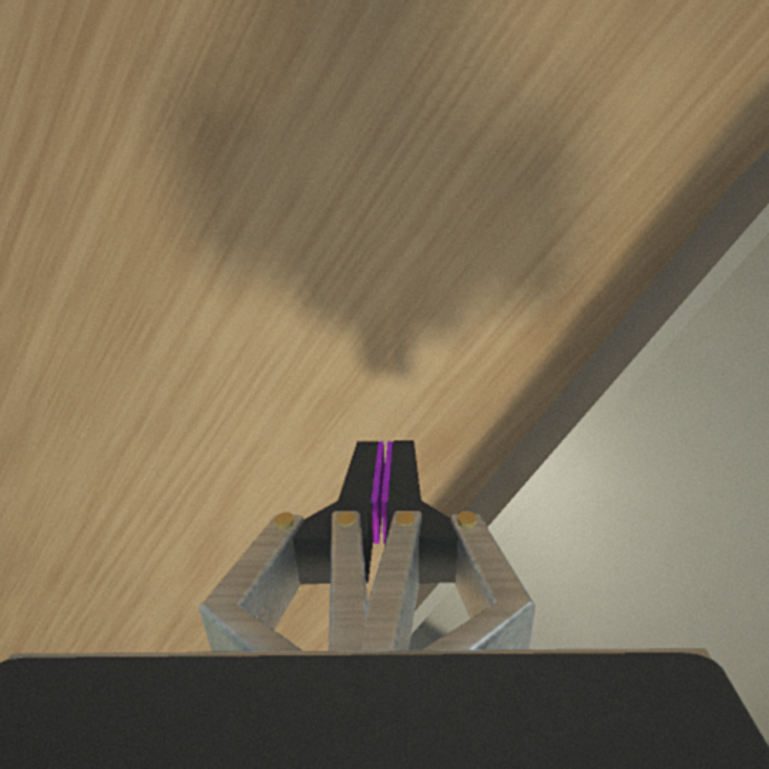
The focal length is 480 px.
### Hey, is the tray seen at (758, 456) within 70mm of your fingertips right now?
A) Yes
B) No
B

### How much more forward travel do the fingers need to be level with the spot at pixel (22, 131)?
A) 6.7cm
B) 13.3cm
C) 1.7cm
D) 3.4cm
A

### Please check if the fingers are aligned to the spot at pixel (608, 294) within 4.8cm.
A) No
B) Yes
A

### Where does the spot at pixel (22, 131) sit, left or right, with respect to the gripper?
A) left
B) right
A

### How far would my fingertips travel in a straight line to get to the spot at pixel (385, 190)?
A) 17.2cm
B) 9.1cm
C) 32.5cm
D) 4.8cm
B

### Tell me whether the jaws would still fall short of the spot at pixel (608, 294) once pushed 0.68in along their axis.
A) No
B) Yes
B

